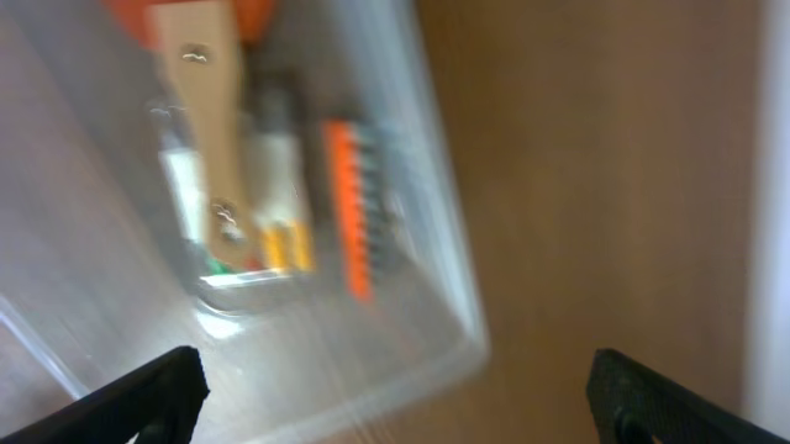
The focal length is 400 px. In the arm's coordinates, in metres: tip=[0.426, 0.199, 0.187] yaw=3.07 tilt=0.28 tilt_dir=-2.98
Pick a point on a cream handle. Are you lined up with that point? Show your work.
Cream handle: at (193, 26)
Where the gripper would land: (316, 172)
Error right in the image ≈ -0.058 m
Error up in the image ≈ 0.086 m
Image right, in the arm's axes = (cos(yaw), sin(yaw)) = (cos(3.07), sin(3.07)) = (-0.997, 0.072)
Image up, in the arm's axes = (-sin(yaw), cos(yaw)) = (-0.072, -0.997)
Move = error right × image right + error up × image up = -0.058 × (-0.997, 0.072) + 0.086 × (-0.072, -0.997) = (0.052, -0.090) m
Goal = tip + move = (0.426, 0.199) + (0.052, -0.090) = (0.478, 0.109) m
Distance to move = √(0.052² + (-0.090)²) = 0.104 m
Lined up (within 0.02 m)? 0.104 ≥ 0.02, so no
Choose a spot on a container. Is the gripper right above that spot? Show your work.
Container: at (319, 359)
Where the gripper would land: (316, 172)
Error right in the image ≈ -0.009 m
Error up in the image ≈ -0.156 m
Image right, in the arm's axes = (cos(yaw), sin(yaw)) = (cos(3.07), sin(3.07)) = (-0.997, 0.072)
Image up, in the arm's axes = (-sin(yaw), cos(yaw)) = (-0.072, -0.997)
Move = error right × image right + error up × image up = -0.009 × (-0.997, 0.072) + (-0.156) × (-0.072, -0.997) = (0.020, 0.155) m
Goal = tip + move = (0.426, 0.199) + (0.020, 0.155) = (0.446, 0.354) m
Distance to move = √(0.020² + 0.155²) = 0.156 m
Lined up (within 0.02 m)? 0.156 ≥ 0.02, so no
